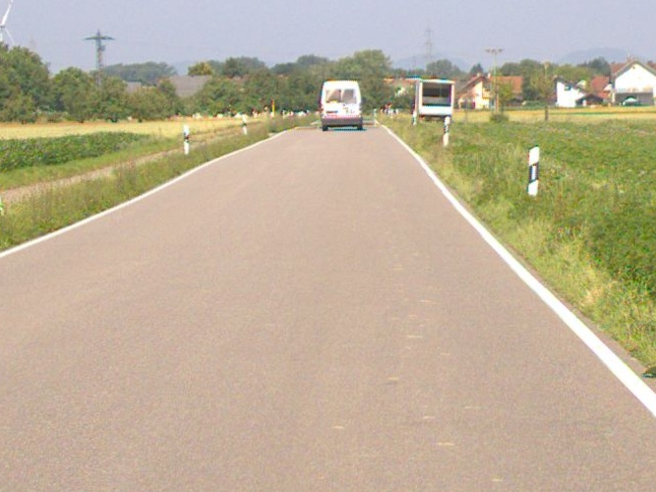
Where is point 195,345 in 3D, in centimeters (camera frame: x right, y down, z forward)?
(-84, 63, 2218)

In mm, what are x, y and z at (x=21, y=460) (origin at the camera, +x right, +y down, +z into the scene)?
(-1329, 927, 15177)

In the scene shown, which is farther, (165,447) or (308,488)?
(165,447)

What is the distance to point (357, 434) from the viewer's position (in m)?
16.1

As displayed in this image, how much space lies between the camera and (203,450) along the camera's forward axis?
1539 centimetres

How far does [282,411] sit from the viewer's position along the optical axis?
17.4m

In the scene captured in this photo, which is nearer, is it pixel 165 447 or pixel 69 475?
pixel 69 475

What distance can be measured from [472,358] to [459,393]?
8.84 feet

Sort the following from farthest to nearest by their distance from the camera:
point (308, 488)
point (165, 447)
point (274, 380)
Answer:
point (274, 380)
point (165, 447)
point (308, 488)

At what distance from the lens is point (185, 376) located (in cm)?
1960

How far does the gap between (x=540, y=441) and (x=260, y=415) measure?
189 cm

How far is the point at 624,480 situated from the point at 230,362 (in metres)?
6.47

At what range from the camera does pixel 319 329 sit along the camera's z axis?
76.8 feet

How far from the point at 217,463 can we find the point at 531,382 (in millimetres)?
4602

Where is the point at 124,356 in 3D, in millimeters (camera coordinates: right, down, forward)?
(-1246, 672, 21425)

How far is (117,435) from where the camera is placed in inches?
635

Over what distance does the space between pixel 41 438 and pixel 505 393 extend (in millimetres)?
3202

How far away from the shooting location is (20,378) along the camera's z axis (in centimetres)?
2016

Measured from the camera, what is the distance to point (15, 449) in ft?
51.9

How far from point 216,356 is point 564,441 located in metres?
5.48

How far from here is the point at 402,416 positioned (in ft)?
56.1

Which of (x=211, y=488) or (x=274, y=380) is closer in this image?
(x=211, y=488)

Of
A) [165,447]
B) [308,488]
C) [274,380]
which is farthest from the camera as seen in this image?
[274,380]
